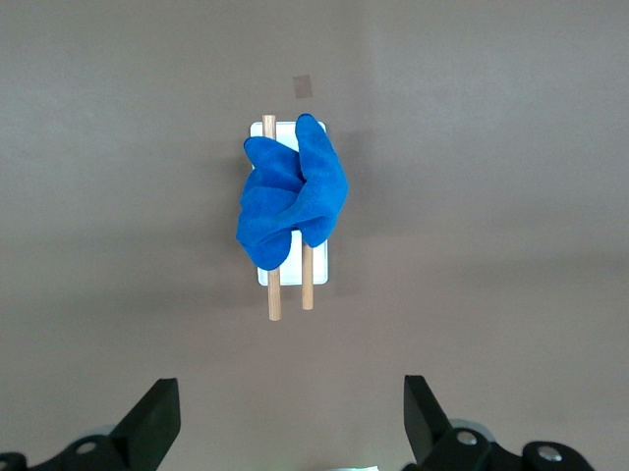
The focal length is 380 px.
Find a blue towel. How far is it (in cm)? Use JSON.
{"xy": [273, 195], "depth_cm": 40.7}
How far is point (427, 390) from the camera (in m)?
0.14
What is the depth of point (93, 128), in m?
0.53
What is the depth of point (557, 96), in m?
0.55
